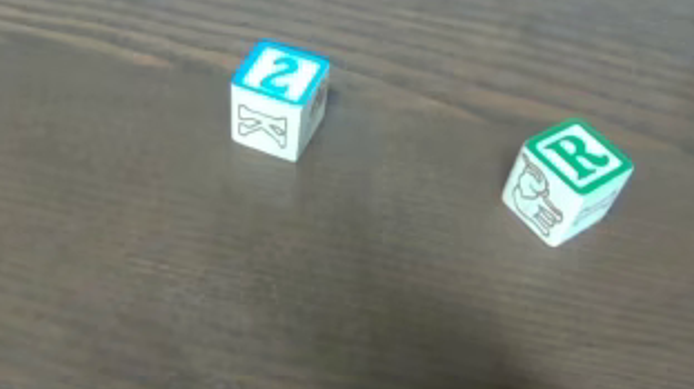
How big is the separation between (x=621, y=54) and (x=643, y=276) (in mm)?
130

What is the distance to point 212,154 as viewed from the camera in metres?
0.281

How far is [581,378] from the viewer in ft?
0.777

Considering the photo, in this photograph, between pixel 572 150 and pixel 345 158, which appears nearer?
pixel 572 150

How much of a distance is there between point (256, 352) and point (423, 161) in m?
0.107

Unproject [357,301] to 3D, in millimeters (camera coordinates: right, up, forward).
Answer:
(3, -36, 246)

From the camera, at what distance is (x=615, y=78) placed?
33.8cm

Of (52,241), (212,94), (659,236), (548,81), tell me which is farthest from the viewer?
(548,81)

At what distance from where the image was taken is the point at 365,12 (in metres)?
0.351

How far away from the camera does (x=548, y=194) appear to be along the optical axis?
258mm

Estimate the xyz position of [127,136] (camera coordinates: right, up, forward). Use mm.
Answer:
(-86, 23, 282)

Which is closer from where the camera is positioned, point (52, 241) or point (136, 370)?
point (136, 370)

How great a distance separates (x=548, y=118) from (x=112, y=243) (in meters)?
0.188

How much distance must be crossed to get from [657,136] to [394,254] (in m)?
0.137

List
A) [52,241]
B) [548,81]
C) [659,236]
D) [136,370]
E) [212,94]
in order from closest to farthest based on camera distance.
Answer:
[136,370]
[52,241]
[659,236]
[212,94]
[548,81]

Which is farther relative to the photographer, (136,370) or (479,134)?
(479,134)

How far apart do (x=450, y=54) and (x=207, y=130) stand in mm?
120

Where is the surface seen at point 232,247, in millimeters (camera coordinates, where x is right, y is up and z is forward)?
(-41, -19, 254)

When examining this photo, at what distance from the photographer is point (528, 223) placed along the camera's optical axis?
0.273 meters

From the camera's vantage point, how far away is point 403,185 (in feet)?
0.924

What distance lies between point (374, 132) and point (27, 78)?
5.77 inches

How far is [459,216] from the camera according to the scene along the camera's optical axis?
0.275 m

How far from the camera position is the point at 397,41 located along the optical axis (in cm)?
33.8
